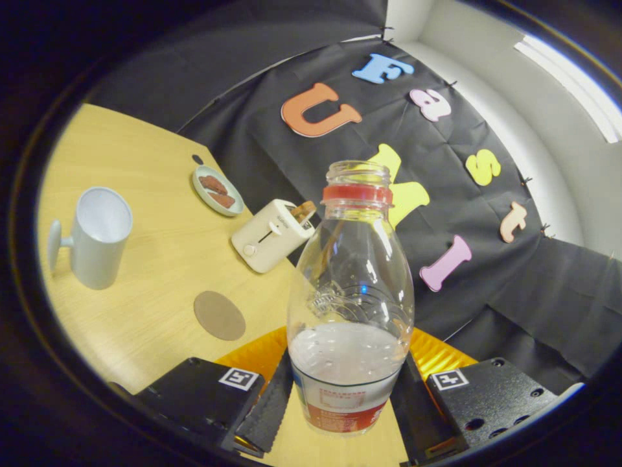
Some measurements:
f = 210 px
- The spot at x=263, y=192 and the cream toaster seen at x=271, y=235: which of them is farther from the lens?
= spot at x=263, y=192
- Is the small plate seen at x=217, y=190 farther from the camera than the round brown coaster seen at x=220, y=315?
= yes
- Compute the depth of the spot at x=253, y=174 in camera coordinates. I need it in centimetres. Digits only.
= 80.5
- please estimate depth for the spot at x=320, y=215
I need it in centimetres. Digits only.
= 79.6
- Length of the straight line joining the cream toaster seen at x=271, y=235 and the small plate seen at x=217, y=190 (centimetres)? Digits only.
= 32.1
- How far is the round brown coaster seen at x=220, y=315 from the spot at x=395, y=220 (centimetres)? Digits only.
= 73.4
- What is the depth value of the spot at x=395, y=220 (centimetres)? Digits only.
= 80.7
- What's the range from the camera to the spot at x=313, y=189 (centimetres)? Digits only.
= 80.4
